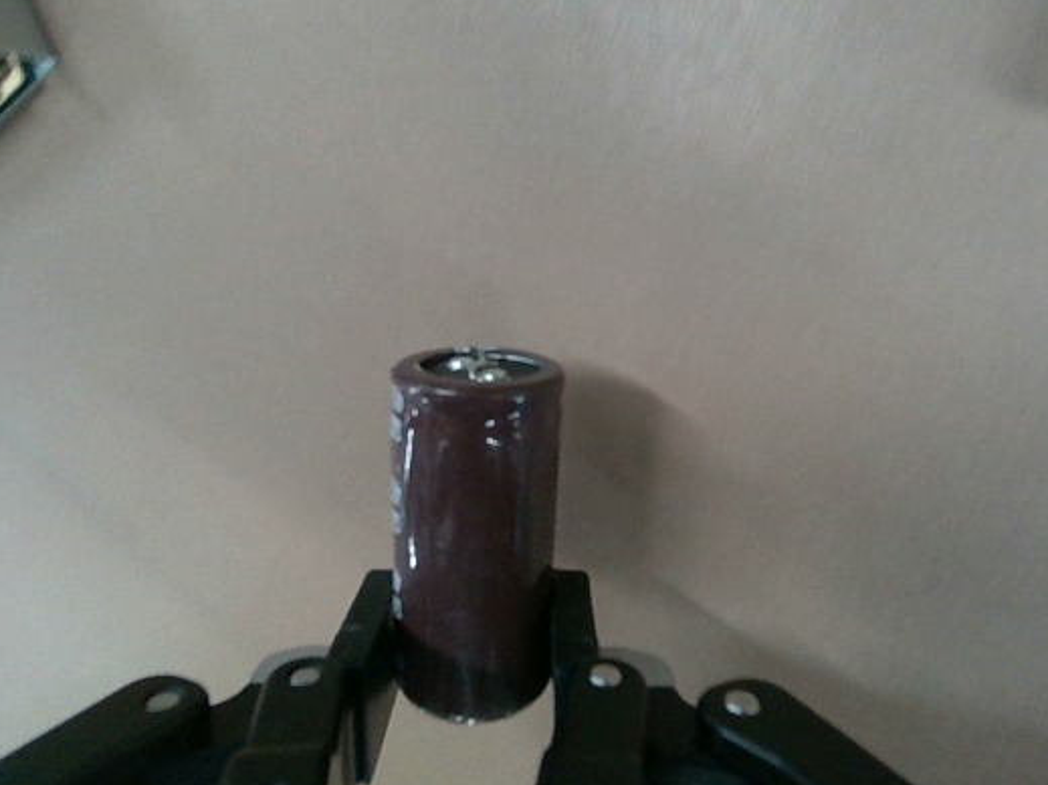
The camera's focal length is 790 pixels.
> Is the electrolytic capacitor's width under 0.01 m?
No.
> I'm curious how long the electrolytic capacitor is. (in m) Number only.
0.064
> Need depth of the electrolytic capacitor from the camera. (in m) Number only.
0.122
